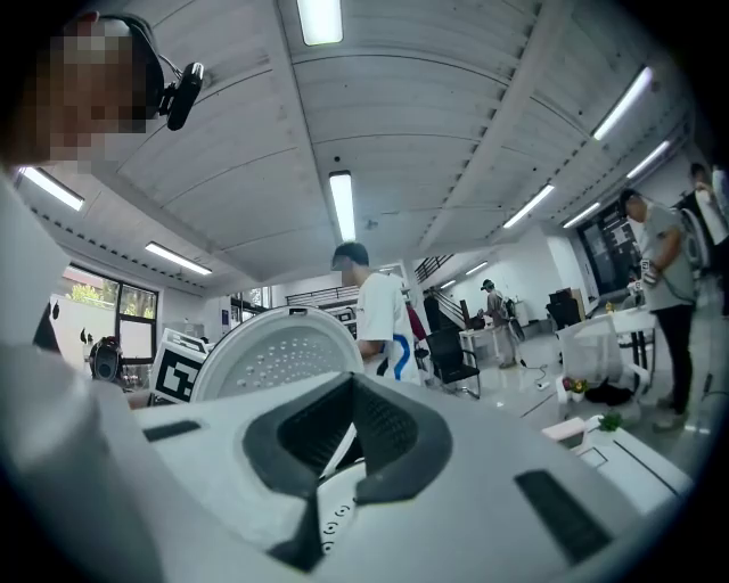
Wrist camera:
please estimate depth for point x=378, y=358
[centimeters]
78
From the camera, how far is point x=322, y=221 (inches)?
95
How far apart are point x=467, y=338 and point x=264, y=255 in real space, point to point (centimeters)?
414
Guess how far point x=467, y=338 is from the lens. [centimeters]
289
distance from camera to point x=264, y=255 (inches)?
117
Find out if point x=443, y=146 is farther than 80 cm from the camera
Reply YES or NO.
YES
